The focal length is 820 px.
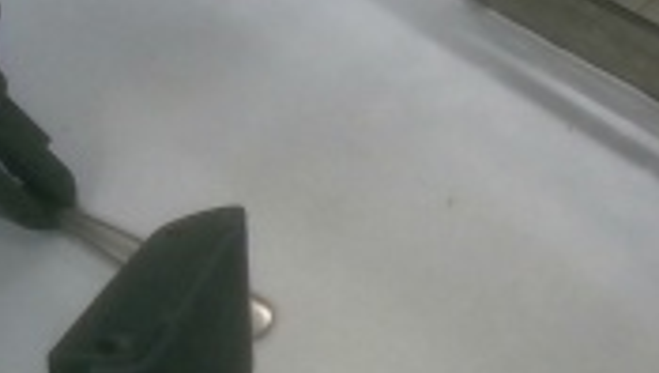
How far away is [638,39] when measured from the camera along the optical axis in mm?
236

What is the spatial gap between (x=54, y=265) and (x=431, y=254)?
4.85 inches

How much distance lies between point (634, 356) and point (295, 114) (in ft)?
0.45

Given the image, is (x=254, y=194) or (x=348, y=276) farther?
(x=254, y=194)

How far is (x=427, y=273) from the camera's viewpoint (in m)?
0.24

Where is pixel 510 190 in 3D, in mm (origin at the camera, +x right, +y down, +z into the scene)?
(56, 1, 248)

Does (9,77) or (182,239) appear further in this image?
(9,77)

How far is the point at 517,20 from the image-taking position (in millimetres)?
279

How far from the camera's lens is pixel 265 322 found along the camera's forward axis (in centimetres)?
24.3

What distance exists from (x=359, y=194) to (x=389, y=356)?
56mm

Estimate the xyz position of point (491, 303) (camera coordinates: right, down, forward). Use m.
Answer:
(0.046, 0.033, 0.228)

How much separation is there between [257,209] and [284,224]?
1.1cm

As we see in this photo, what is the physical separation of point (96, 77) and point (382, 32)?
0.11 m

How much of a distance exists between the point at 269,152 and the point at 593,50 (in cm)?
11.2

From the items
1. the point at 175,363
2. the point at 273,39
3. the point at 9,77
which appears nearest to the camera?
the point at 175,363

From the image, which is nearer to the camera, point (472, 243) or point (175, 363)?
point (175, 363)

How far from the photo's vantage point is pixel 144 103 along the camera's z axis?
30.7 centimetres

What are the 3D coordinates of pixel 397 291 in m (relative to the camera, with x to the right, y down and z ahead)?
(0.020, 0.031, 0.238)

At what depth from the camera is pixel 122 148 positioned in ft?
0.97

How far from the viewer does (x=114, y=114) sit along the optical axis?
1.007 ft

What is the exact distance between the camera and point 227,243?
9.1 cm

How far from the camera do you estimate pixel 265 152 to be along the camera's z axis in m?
0.28

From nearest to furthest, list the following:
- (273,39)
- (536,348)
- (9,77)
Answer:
(536,348) → (273,39) → (9,77)
